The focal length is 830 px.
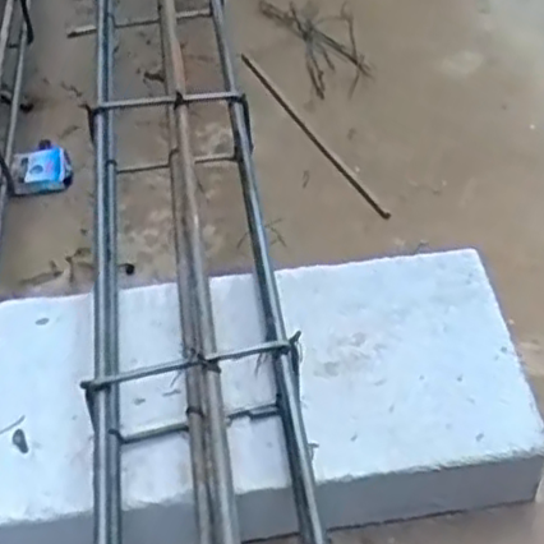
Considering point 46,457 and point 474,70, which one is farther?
point 474,70

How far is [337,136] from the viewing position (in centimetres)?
91.7

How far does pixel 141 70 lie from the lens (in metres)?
1.004

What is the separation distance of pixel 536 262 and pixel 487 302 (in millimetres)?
153

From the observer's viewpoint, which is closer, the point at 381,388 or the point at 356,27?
the point at 381,388

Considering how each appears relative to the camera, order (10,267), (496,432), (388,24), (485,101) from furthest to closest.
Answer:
(388,24), (485,101), (10,267), (496,432)

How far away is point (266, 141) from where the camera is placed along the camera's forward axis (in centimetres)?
88.7

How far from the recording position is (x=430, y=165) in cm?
85.1

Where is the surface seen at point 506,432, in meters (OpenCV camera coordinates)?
(0.164, 0.112, 0.578)

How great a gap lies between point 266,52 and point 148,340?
1.605ft

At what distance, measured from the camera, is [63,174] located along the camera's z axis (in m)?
0.884

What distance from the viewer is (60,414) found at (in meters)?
0.605

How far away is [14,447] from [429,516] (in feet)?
0.999

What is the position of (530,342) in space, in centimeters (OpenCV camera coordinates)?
(22.6, 6.2, 71.6)

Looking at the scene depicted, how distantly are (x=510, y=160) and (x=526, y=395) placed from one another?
354 mm

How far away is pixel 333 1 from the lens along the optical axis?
1069 mm

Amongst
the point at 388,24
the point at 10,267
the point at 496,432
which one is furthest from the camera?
the point at 388,24

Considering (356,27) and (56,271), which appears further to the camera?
(356,27)

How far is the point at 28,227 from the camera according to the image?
837 millimetres

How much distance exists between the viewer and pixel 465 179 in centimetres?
84.6

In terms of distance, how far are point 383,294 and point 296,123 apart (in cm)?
32.5

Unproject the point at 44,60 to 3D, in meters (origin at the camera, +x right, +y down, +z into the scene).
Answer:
(-0.284, -0.263, 1.034)

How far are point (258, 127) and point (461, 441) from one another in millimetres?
451
